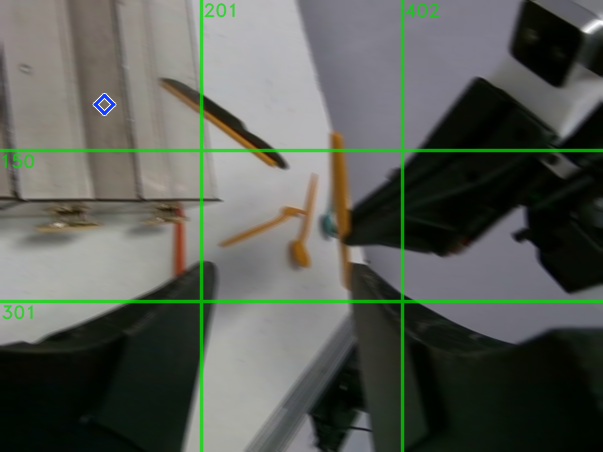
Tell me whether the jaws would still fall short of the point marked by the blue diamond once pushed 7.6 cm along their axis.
Yep.
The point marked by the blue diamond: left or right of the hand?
The point marked by the blue diamond? left.
